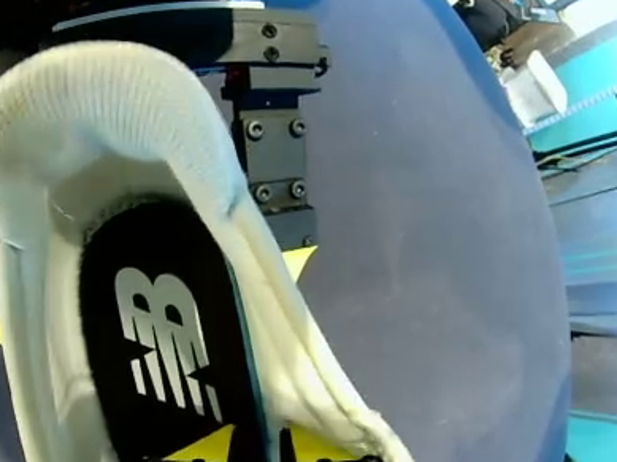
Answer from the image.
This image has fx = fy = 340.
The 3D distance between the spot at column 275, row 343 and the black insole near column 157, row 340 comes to 46 millimeters.
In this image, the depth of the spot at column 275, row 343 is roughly 81 millimeters.
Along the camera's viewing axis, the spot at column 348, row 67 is 222 millimeters out.
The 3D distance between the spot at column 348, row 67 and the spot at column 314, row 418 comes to 222 millimeters.
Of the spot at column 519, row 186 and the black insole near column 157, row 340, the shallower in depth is the black insole near column 157, row 340.
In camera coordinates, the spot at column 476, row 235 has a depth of 233 millimeters.
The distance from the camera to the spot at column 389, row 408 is 171 millimeters.
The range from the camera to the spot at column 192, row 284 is 104 millimeters.
